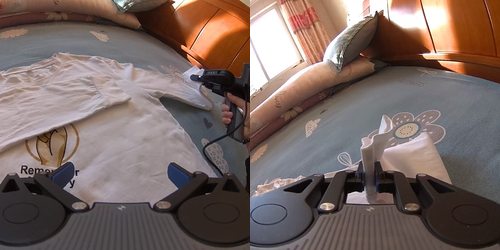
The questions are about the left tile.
the surface at <32, 93> to the wooden headboard near <225, 42> straight line (centimeters): 88.9
range to the blue bed sheet near <50, 44> (centimeters): 35.3
foreground pick, the white long-sleeved shirt near <115, 138> vs the wooden headboard near <225, 42>: white long-sleeved shirt
farther-by the surface at <156, 133> vs the surface at <132, 160> (centimeters): 5.2
the surface at <228, 58> vs the surface at <124, 84> nearer: surface at <124, 84>
range to the surface at <32, 93> (centimeters): 20.9
